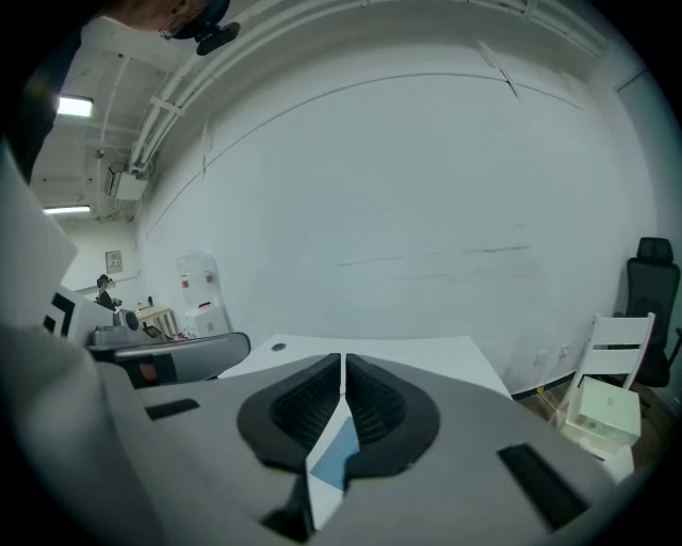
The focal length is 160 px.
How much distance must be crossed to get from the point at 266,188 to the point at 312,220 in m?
0.421

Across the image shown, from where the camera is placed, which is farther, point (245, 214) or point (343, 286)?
point (245, 214)

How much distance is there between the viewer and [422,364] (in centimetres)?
44.2

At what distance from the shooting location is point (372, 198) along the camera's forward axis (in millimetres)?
744

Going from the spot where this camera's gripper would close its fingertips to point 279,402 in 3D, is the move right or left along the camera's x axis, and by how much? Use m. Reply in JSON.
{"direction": "left", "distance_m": 0.018}

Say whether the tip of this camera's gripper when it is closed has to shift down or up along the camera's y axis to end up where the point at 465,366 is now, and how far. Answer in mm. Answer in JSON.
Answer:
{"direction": "down", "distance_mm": 228}

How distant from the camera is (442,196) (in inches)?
25.25

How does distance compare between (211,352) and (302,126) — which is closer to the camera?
(211,352)

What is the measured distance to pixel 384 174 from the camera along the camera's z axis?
27.76 inches

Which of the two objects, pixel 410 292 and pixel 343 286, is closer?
pixel 410 292

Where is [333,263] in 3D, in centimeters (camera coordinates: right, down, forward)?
(-5.0, -5.1, 86.3)

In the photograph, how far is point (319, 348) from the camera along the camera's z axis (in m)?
0.635

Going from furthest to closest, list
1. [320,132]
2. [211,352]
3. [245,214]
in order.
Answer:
[245,214] → [320,132] → [211,352]

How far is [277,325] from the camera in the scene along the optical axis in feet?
3.474

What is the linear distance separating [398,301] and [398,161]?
69.8 cm

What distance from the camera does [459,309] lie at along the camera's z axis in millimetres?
691

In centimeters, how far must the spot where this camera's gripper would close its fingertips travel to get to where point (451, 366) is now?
50.3

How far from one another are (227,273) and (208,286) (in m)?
0.251

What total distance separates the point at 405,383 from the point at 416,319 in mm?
811

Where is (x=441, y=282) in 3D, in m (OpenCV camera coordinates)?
(0.479, 0.042, 0.705)

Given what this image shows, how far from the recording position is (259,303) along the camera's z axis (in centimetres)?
108.6

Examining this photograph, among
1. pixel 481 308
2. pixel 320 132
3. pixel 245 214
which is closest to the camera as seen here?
pixel 481 308

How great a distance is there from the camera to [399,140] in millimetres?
648

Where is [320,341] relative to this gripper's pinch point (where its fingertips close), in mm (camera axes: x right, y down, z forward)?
(-92, 253, 579)

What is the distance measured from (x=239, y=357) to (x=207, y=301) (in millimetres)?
1522

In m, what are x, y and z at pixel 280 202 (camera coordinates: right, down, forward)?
(-0.376, -0.436, 0.902)

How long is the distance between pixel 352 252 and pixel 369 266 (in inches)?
4.43
